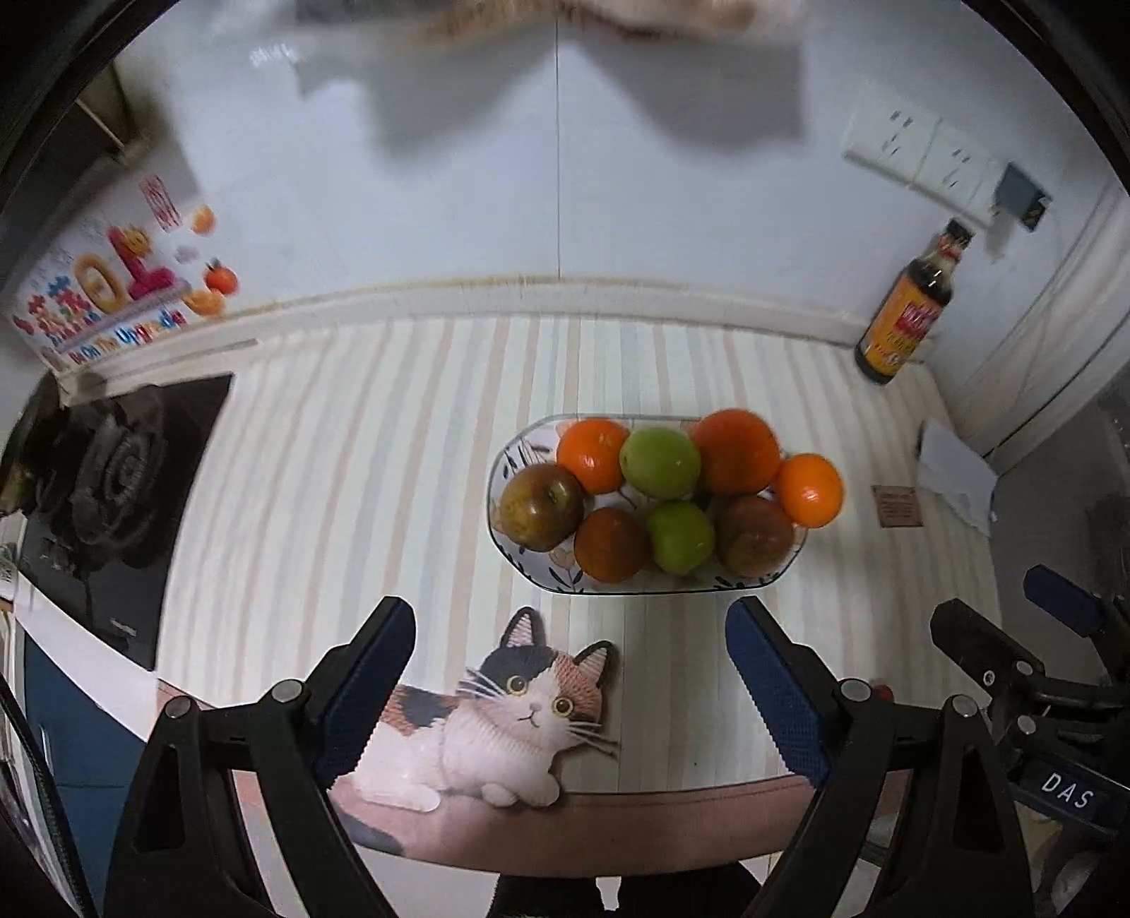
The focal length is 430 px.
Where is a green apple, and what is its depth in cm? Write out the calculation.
Location: (661, 463)
Endpoints: (620, 452), (700, 472)
Span in pixels = √((700 - 620)² + (472 - 452)²) = 82 px
True span ≈ 6.2 cm
Depth = focal length × true span / span in pixels = 430 × 6.2 / 82 = 32.5 cm
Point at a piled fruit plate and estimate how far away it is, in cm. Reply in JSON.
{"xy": [751, 498], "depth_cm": 31.3}
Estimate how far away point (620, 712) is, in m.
0.299
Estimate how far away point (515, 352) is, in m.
0.451
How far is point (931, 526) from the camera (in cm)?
36.2
